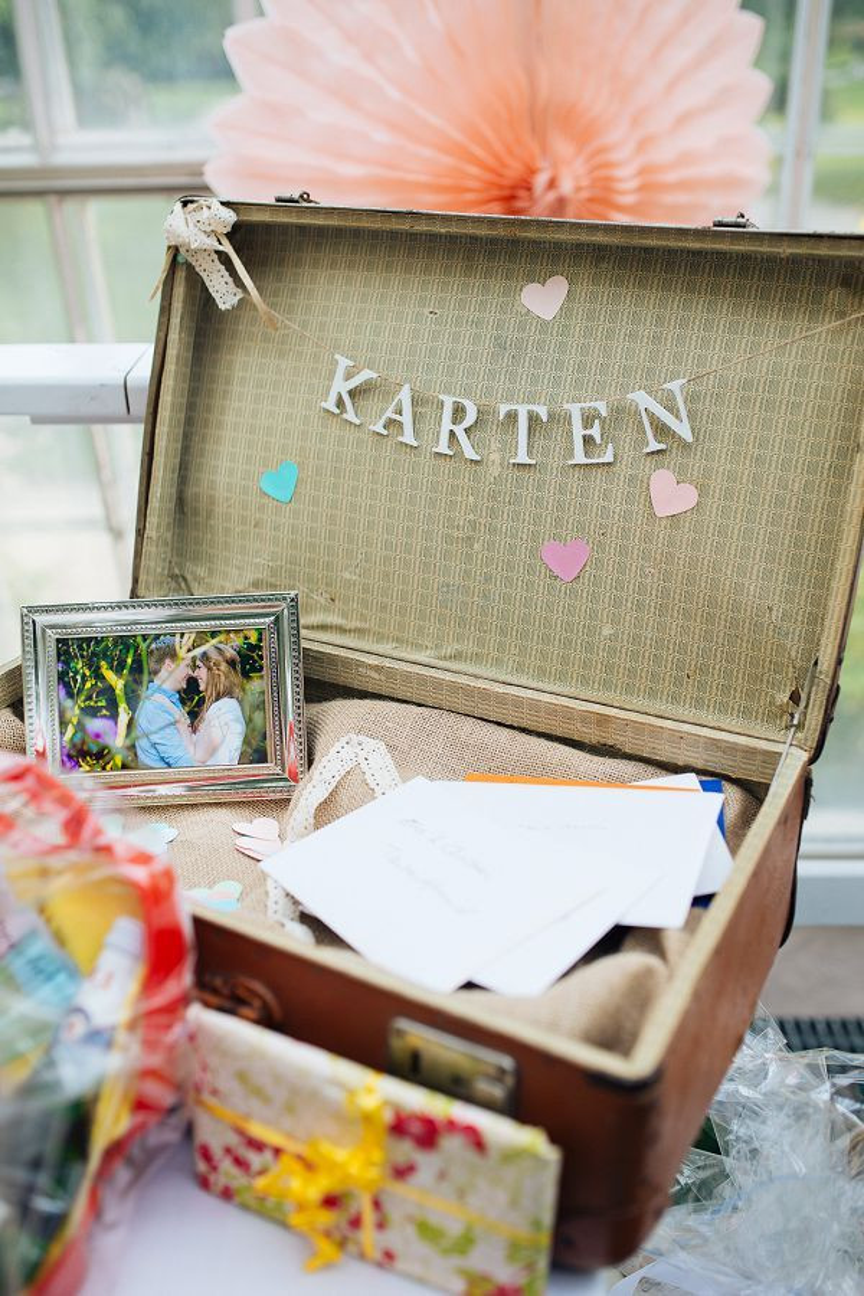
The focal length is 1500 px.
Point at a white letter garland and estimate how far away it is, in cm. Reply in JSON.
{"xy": [523, 412], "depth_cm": 102.8}
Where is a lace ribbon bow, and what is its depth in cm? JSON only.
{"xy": [202, 249], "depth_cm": 106.5}
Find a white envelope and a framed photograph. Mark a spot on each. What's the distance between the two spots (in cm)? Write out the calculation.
White envelope: at (429, 883), depth ≈ 87.1 cm
Framed photograph: at (169, 694), depth ≈ 102.5 cm
Difference in the image plane ≈ 20.6 cm
Depth difference = 102.5 - 87.1 = 15.4 cm
Distance = sqrt(difference in the image plane^2 + depth difference^2) = sqrt(20.6^2 + 15.4^2) = 25.7 cm
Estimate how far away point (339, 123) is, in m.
1.003
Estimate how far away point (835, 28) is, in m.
1.338
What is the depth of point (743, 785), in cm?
98.9
